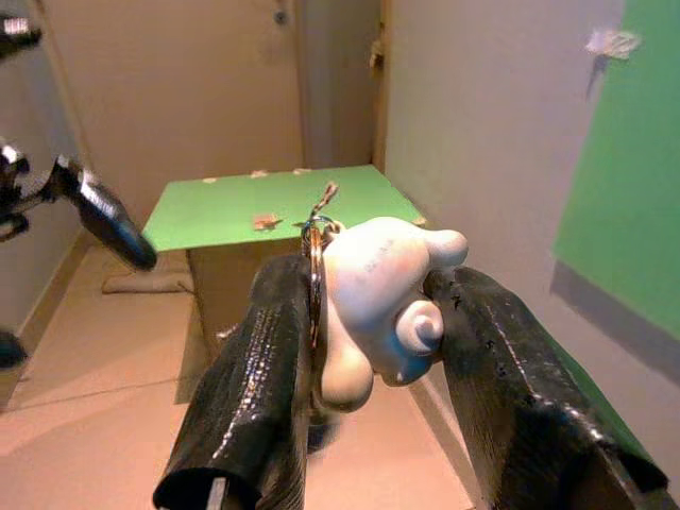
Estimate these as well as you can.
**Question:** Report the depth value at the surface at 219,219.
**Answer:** Roughly 92.3 centimetres.

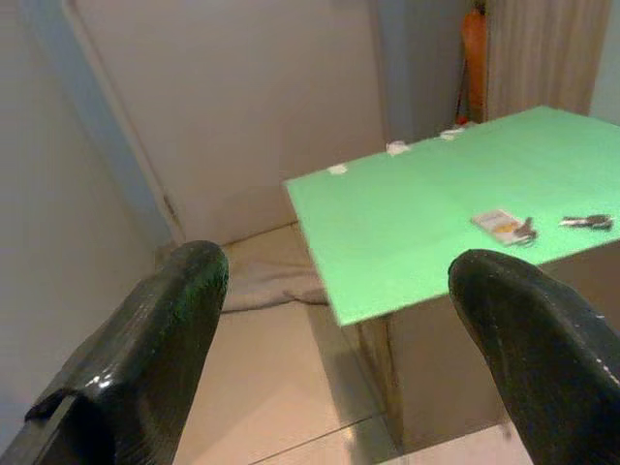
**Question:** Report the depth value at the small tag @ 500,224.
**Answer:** Roughly 54.4 centimetres.

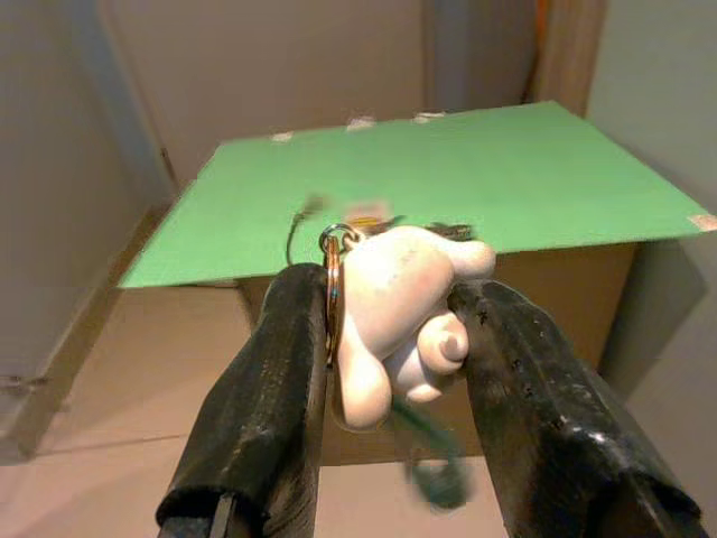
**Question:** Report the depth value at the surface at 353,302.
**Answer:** Roughly 9.2 centimetres.

